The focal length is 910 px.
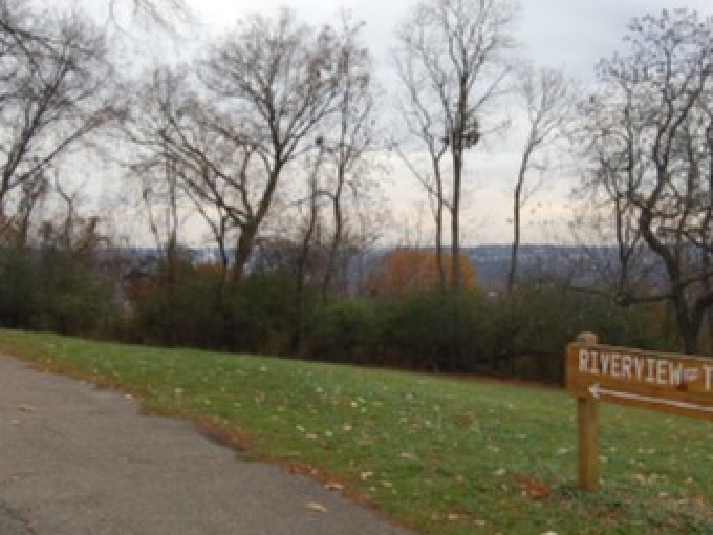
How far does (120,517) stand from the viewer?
570 cm

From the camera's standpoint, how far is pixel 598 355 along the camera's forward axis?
652cm

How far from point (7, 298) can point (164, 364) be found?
2353 cm

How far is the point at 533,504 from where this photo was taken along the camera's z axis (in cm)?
626

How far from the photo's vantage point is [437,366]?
36.8 m

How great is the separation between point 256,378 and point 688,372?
8.40 meters

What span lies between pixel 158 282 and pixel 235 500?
1518 inches

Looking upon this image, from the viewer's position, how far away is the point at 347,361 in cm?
3838

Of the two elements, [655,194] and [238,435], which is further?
[655,194]

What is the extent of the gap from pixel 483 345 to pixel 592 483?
29.9 meters

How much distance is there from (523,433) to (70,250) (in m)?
33.4

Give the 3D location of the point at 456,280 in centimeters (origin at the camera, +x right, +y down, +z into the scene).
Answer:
(446, 56, 4046)

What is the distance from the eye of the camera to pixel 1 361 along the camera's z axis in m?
14.3

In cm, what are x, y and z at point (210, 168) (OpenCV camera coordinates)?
(-670, -455, 4240)

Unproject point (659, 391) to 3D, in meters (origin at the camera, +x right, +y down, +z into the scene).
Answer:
(2.02, 0.82, 5.96)

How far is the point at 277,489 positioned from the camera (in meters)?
6.51

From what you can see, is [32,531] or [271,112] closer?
[32,531]

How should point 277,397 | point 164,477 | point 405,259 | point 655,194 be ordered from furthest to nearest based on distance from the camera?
point 405,259 > point 655,194 > point 277,397 > point 164,477

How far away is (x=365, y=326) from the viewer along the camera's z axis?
3790cm

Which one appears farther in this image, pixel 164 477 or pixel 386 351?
pixel 386 351

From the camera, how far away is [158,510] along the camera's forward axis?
5863 millimetres

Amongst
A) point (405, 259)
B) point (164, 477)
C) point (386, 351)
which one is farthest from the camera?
point (405, 259)

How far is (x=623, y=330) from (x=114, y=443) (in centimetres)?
2803
